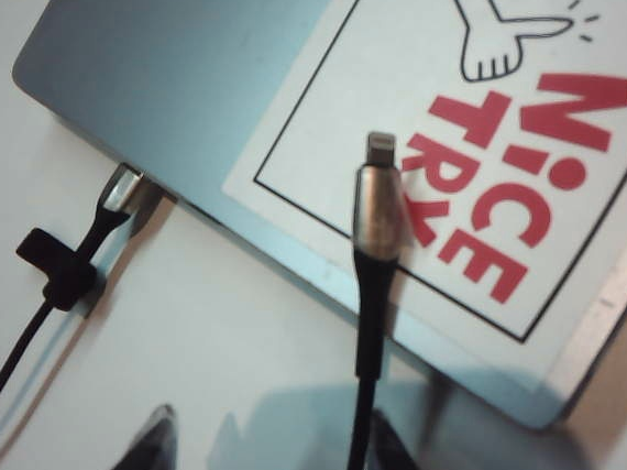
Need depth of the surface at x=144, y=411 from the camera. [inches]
6.1
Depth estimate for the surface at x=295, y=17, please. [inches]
5.4
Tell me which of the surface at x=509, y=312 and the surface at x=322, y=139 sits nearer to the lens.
surface at x=509, y=312
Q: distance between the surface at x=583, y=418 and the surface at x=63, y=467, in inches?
6.1
